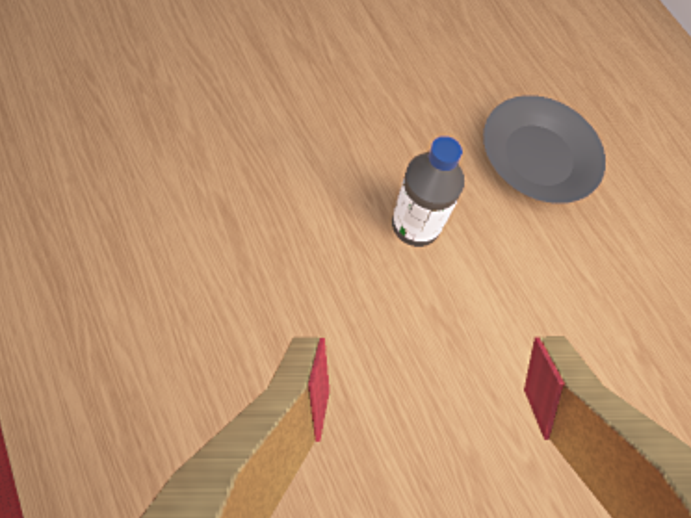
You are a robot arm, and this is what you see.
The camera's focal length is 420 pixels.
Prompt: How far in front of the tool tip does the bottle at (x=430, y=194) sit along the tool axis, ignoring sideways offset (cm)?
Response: The axial distance from the jaws to the bottle at (x=430, y=194) is 30.9 centimetres.

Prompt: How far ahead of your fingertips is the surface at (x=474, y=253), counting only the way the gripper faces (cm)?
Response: The axial distance from the jaws to the surface at (x=474, y=253) is 38.0 centimetres.

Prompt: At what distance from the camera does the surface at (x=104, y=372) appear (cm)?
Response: The camera's distance to the surface at (x=104, y=372) comes out to 41.8 centimetres.

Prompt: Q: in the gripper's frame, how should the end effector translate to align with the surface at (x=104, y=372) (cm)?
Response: The end effector points straight at the surface at (x=104, y=372) after shifting 30.1 centimetres to the left and 18.5 centimetres down.

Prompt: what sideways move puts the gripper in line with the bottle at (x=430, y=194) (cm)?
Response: Compared with the fingertips, the bottle at (x=430, y=194) sits off to the side by 2.7 centimetres to the right.

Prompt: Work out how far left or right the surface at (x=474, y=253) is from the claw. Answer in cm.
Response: Centering the tool tip on the surface at (x=474, y=253) calls for a sideways translation of 9.4 centimetres to the right.

